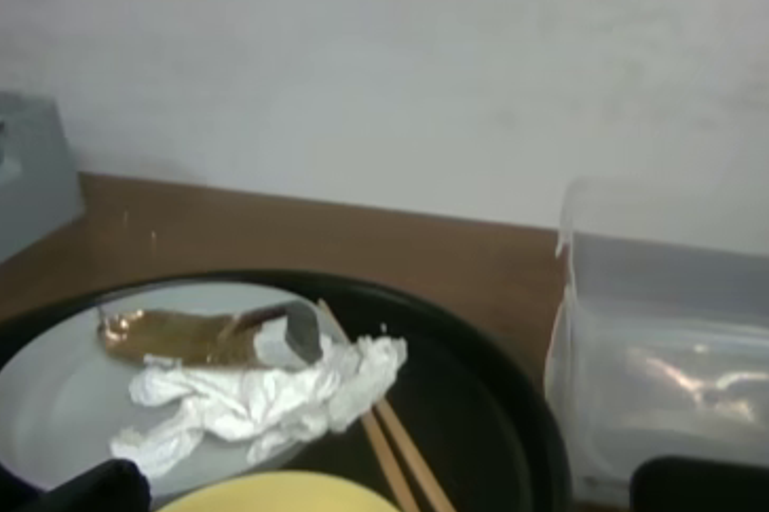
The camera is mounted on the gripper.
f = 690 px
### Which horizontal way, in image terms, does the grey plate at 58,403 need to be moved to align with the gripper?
Right.

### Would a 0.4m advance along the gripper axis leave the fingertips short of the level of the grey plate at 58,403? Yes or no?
No.

